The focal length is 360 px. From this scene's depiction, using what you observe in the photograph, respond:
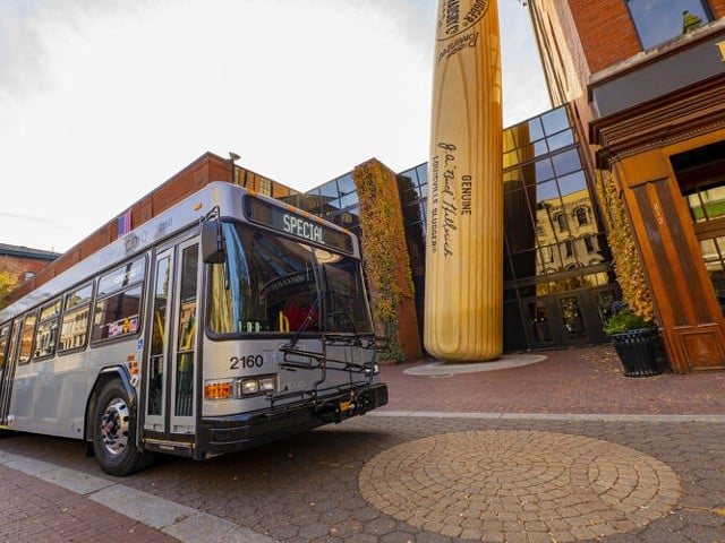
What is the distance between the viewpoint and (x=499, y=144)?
13.4 meters

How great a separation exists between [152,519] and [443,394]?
20.0ft

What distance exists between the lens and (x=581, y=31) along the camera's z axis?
8641mm

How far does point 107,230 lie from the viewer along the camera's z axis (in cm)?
2519

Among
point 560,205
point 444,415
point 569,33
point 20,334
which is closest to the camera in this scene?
point 444,415

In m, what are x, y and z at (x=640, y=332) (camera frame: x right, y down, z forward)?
(5.62, 1.23, 7.20)

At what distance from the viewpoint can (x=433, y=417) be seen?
6.00 meters

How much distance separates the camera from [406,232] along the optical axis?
61.7 feet

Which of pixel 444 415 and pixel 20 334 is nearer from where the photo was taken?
pixel 444 415

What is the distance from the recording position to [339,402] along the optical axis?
4012 mm

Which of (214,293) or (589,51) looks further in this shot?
(589,51)

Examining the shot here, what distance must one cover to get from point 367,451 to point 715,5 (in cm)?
1117

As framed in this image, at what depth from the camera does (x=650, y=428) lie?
4.26 m

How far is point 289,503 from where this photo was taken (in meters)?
3.24

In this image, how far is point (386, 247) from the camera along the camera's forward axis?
17047 mm

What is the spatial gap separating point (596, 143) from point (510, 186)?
26.7 ft

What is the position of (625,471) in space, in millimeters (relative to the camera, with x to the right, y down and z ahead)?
(2348, 1783, 3176)

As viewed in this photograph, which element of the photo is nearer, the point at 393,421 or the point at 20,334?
the point at 393,421

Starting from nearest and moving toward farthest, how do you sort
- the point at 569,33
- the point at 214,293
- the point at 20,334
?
the point at 214,293 < the point at 20,334 < the point at 569,33

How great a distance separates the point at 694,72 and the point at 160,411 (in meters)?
11.0

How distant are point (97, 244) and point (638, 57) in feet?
103

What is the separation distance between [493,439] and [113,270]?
18.6 ft

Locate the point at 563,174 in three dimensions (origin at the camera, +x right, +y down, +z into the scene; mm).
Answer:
(8630, -4157, 15289)
